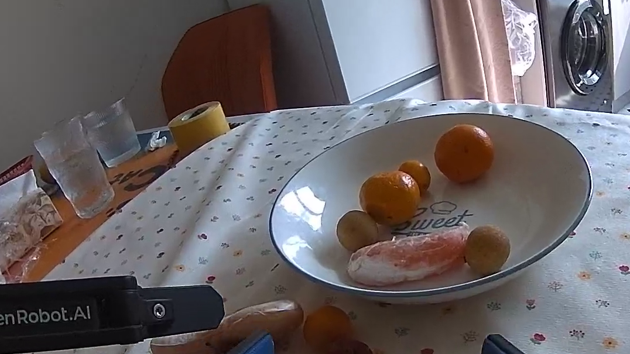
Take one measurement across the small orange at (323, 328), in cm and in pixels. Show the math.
Actual span: about 2.6 cm
Endpoints: (304, 339), (347, 315)
Apparent span = sqrt((347 - 304)^2 + (339 - 315)^2) = 49 px
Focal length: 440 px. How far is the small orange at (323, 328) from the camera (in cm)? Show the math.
Depth = focal length * actual span / apparent span = 440 * 2.6 / 49 = 23.3 cm
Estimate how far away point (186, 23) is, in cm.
118.0
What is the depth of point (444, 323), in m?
0.228
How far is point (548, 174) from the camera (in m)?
0.277
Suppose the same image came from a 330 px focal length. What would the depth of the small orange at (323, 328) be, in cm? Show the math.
Depth = focal length * actual span / apparent span = 330 * 2.6 / 49 = 17.5 cm
